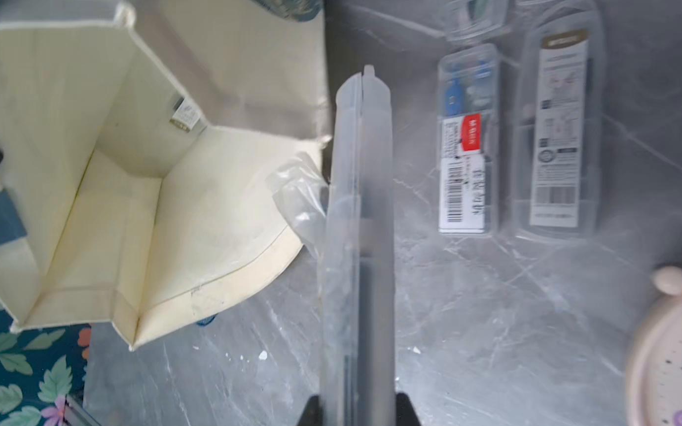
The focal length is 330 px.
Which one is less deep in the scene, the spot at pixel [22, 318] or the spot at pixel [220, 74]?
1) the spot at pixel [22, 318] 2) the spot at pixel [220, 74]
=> 2
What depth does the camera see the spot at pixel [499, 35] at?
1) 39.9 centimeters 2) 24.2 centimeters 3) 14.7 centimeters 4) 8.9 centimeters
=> 2
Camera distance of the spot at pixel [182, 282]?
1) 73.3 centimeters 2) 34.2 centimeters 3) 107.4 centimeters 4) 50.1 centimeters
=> 2
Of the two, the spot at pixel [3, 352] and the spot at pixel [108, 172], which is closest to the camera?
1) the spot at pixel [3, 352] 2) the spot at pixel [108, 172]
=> 2
